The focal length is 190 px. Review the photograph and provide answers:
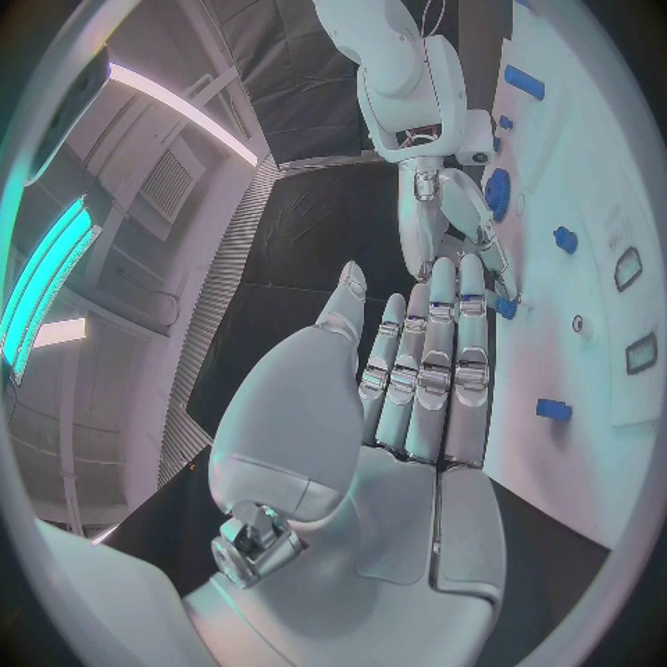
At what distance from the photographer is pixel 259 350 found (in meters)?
0.878

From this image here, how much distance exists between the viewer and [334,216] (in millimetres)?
933

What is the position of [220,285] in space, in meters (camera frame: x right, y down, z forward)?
(-0.825, -0.285, 1.157)

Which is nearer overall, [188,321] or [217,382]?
[217,382]

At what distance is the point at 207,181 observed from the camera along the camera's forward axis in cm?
147.6

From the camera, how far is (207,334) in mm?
1086

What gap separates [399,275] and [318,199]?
0.642 m

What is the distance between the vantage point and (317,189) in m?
1.033

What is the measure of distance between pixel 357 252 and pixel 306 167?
0.805 m

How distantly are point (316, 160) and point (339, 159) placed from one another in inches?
7.80

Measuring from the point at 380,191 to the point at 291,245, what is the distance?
547mm

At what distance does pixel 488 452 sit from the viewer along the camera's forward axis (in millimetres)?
165

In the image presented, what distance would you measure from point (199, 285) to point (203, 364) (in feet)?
2.043

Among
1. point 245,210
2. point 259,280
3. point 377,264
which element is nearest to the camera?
point 377,264

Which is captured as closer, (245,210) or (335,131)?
(335,131)

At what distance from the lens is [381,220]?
0.831 metres

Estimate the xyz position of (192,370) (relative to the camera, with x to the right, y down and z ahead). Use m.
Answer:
(-1.004, 0.192, 1.066)

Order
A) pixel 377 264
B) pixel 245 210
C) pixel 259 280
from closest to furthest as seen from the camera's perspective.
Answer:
pixel 377 264, pixel 259 280, pixel 245 210

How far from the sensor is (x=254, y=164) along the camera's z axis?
1453mm

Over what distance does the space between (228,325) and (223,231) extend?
826 millimetres

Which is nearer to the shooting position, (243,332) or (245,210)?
(243,332)

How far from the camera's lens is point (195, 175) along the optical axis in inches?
52.12

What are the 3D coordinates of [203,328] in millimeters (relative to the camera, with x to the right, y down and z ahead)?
(-936, -41, 1120)
